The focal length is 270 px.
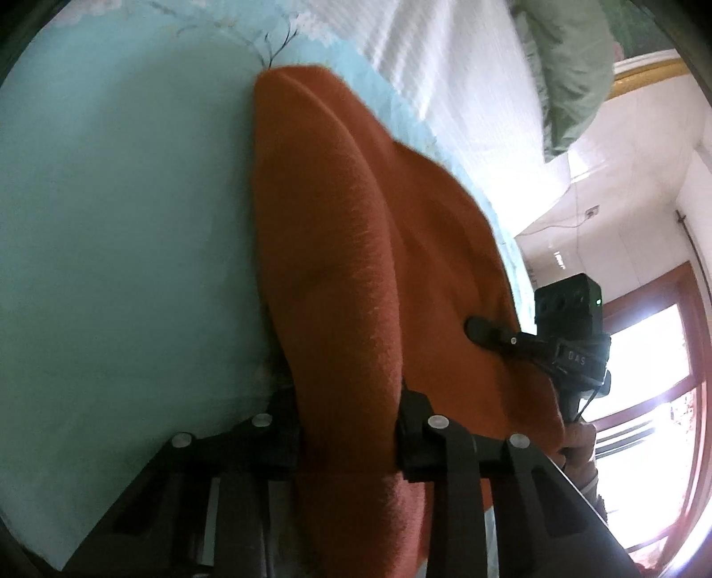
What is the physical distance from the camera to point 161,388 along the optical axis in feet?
0.217

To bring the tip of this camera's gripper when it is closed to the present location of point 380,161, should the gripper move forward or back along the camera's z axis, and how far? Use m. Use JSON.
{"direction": "forward", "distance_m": 0.050}

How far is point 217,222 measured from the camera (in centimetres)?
9.7

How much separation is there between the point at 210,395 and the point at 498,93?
0.531 metres

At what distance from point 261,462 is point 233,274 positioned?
0.220ft

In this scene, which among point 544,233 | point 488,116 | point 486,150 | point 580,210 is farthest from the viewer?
point 544,233

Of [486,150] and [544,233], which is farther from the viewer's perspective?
[544,233]

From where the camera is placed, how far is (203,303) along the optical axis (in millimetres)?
86

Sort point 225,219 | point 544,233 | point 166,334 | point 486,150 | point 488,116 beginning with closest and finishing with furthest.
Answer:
point 166,334 < point 225,219 < point 488,116 < point 486,150 < point 544,233

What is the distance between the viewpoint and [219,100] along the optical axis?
112 millimetres

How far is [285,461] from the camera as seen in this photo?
0.211 feet

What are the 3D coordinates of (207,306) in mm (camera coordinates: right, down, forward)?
(-49, 2, 86)

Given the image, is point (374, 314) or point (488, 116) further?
point (488, 116)

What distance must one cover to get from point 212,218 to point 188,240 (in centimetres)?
1.5

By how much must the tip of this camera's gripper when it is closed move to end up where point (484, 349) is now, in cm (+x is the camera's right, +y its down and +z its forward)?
(10.1, 0.3, 5.8)

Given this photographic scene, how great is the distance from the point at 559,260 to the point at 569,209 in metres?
0.590

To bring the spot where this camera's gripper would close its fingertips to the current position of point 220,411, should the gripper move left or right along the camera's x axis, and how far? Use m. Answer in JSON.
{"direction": "left", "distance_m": 0.043}

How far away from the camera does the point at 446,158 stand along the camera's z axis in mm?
367

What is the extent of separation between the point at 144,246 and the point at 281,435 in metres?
0.077

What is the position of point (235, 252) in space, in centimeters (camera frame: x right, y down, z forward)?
(-4.5, -1.9, 10.1)

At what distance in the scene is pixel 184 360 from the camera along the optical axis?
0.075 metres

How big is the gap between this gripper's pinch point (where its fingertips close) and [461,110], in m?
0.447

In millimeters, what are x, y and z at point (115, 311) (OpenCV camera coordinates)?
(-71, 4, 61)

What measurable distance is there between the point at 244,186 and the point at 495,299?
197mm

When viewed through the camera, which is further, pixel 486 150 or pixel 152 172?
pixel 486 150

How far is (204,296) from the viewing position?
0.086 m

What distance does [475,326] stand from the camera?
7.41 inches
